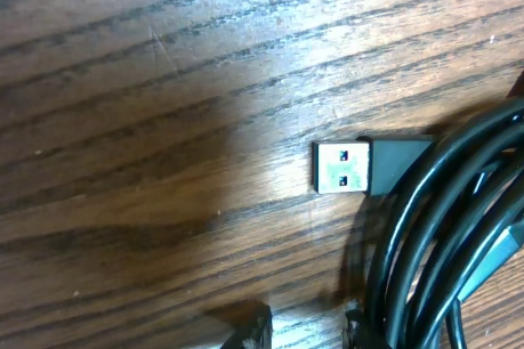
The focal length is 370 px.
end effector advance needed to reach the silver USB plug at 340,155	1.4 cm
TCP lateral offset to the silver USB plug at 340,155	right: 0.8 cm
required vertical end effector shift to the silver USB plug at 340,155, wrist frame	up: 4.1 cm
